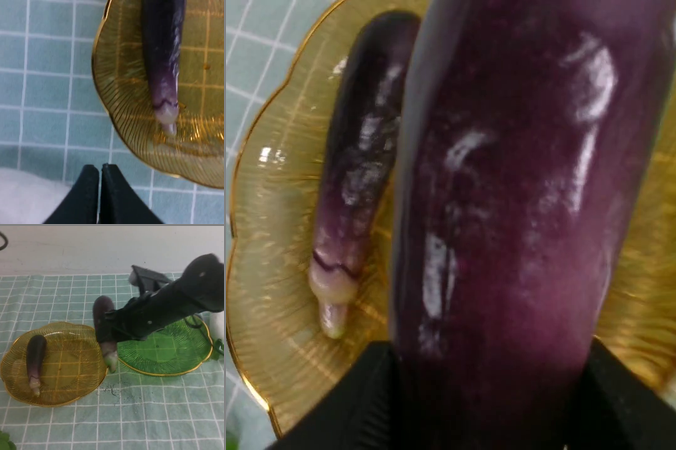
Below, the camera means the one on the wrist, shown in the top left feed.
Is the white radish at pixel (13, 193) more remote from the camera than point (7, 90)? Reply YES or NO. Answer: NO
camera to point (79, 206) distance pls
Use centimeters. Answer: It's about 8.2cm away.
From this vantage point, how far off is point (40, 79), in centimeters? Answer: Its depth is about 29.0cm.
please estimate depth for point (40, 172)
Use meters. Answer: It's 0.291m away.
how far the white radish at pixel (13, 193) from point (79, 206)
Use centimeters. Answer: Around 18.9cm, point to point.
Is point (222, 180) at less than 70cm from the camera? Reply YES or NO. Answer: YES
